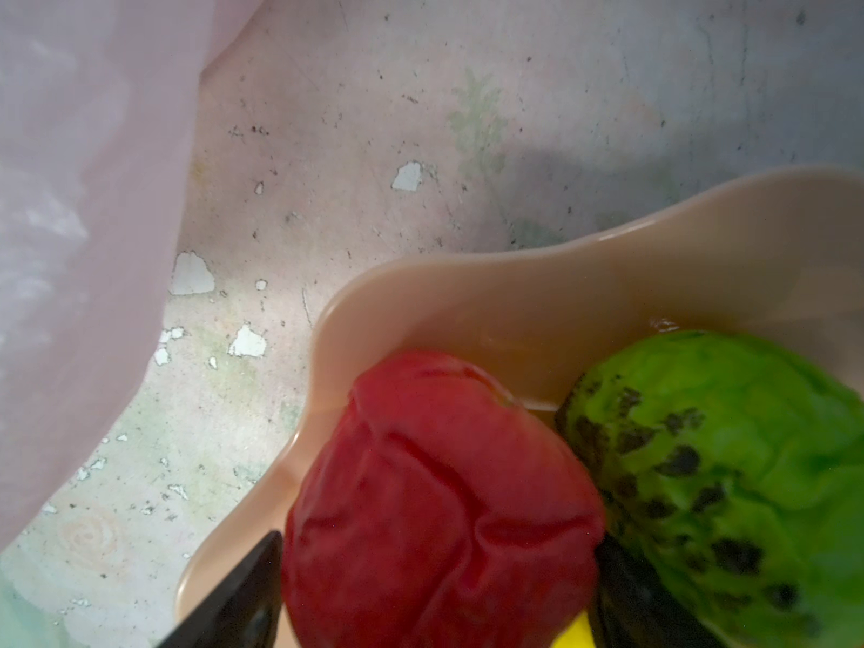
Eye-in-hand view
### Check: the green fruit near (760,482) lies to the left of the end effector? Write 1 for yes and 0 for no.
0

